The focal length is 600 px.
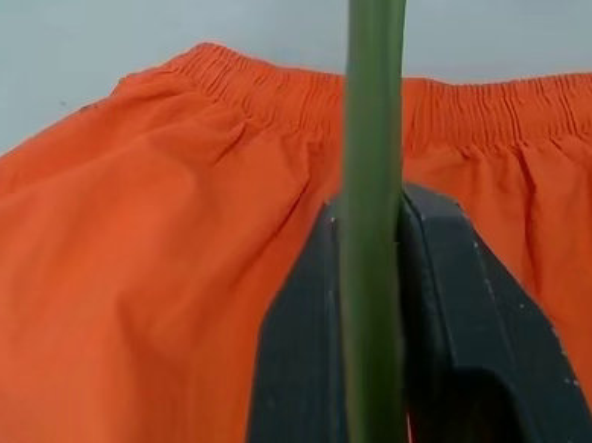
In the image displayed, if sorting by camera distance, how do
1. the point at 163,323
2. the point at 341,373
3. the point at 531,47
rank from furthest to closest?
the point at 531,47 > the point at 163,323 > the point at 341,373

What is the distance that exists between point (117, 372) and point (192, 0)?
210 millimetres

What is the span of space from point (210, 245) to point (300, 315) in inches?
5.77

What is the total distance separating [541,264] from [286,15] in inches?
6.96

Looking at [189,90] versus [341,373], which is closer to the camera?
[341,373]

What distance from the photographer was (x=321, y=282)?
0.072 m

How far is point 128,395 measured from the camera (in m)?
0.181

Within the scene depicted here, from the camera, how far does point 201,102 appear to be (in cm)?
24.6

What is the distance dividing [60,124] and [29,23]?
0.126 meters

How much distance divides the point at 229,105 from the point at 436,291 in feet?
0.634

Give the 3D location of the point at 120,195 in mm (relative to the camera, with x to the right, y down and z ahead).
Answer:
(-62, -10, 216)

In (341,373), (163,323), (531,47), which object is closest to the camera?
(341,373)

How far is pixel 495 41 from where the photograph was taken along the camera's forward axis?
27.2 centimetres

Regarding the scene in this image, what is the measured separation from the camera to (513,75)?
0.866ft

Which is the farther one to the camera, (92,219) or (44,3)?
(44,3)

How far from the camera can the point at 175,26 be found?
0.310 metres

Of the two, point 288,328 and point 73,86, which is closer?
point 288,328

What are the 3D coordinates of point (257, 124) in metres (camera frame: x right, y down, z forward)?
(-0.016, -0.040, 0.246)

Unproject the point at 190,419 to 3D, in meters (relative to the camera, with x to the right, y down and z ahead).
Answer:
(-0.031, 0.059, 0.187)

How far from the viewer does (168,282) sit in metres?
0.201

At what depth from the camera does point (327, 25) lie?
294mm

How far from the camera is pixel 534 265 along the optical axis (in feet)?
0.686

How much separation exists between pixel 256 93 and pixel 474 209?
101mm
